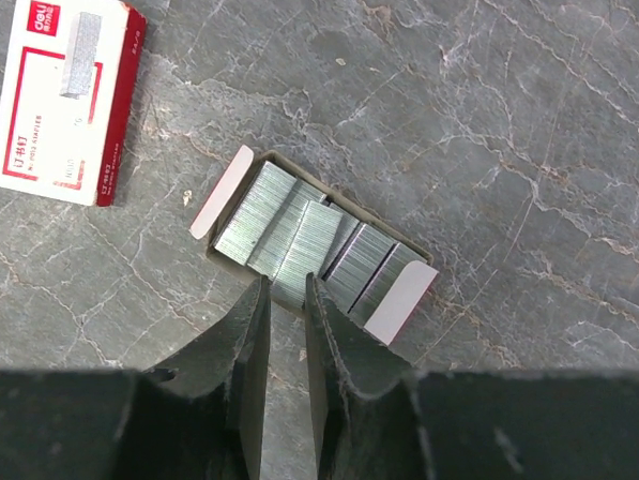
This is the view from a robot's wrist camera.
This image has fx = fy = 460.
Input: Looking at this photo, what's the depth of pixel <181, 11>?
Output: 162 mm
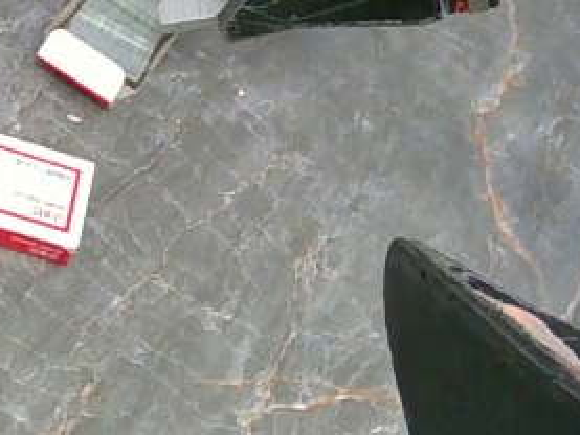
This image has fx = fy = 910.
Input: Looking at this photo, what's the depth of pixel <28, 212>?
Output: 304 mm
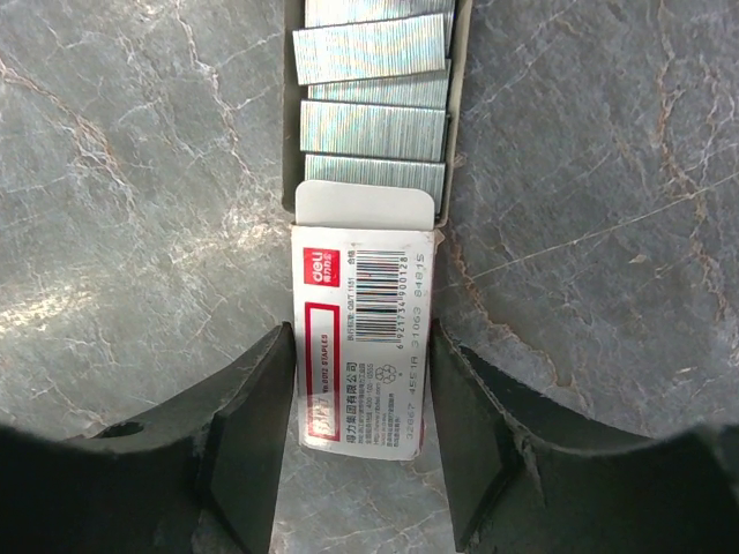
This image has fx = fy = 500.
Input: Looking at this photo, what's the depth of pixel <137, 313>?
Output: 160 mm
